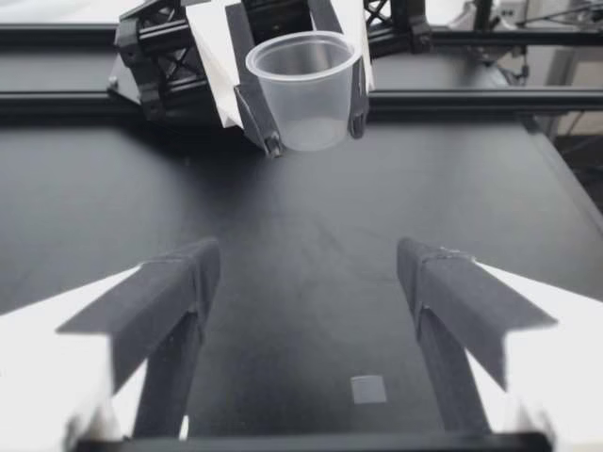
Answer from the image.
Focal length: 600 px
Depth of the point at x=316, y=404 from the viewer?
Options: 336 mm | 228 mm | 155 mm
336 mm
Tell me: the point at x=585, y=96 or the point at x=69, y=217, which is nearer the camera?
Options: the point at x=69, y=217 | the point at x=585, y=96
the point at x=69, y=217
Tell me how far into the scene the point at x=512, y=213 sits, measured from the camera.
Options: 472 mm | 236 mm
472 mm
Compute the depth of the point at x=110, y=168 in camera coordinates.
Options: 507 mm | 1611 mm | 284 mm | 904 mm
507 mm
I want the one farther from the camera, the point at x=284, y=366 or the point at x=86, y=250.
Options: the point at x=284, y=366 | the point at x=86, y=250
the point at x=86, y=250
